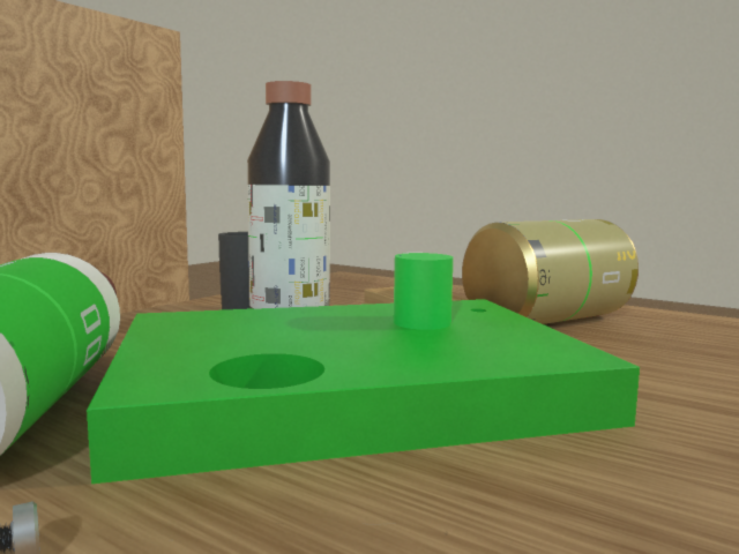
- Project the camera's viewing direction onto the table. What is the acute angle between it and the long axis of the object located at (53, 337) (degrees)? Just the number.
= 8
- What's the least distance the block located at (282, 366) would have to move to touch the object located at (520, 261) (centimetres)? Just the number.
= 2.2
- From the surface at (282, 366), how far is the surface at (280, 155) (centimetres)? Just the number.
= 16.6
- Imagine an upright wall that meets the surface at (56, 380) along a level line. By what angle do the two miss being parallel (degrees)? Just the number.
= 12
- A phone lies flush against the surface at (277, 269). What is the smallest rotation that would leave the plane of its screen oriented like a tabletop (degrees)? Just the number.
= 90
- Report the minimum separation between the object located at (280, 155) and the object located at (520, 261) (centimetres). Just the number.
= 9.7
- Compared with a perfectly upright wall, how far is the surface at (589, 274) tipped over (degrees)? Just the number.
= 5
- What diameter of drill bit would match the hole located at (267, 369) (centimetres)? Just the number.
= 4.5
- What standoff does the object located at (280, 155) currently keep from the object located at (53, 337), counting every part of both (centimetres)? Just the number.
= 8.5
